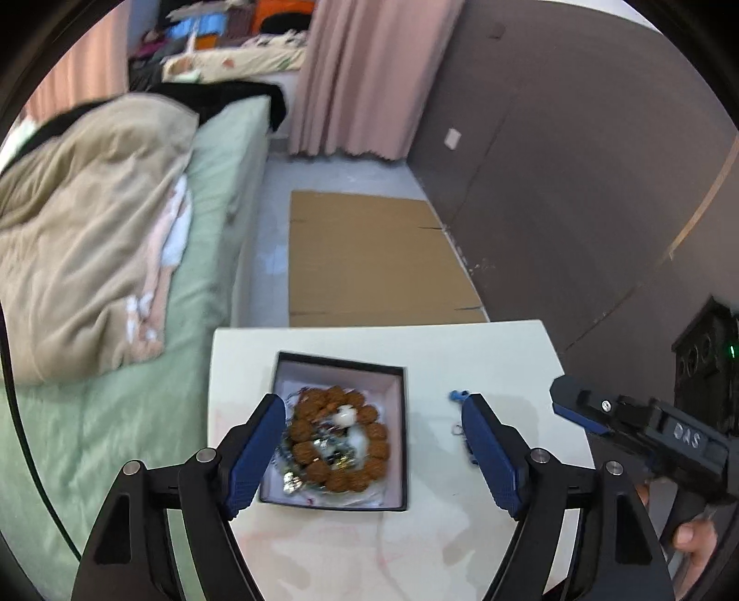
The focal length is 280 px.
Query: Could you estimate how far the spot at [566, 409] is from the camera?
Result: 128 millimeters
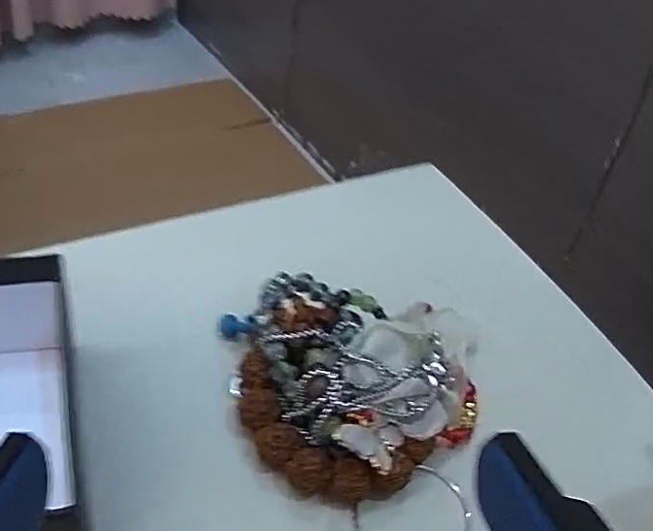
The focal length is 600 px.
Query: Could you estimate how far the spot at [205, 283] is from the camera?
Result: 310 millimeters
